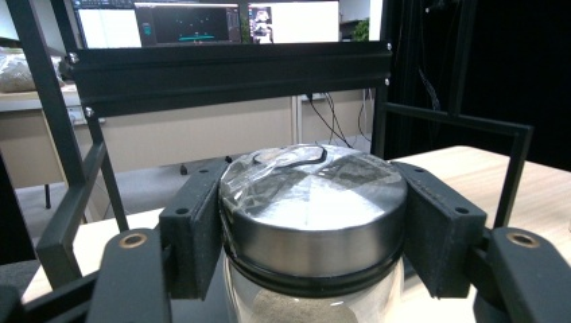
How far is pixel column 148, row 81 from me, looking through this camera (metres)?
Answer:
Looks like 0.303 m.
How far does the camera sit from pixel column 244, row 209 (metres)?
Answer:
Roughly 0.062 m.
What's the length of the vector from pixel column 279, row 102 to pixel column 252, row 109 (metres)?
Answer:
roughly 0.160 m
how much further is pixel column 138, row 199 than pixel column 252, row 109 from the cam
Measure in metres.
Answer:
Estimated 0.319 m.
